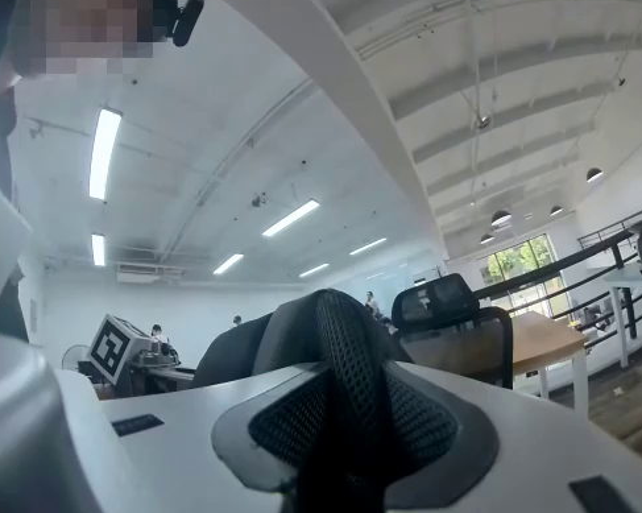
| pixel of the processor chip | no processor chip in this image |
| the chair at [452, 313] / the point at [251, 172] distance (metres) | 3.4 |
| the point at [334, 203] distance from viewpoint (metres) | 4.6 |
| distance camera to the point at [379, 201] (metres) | 4.8 |
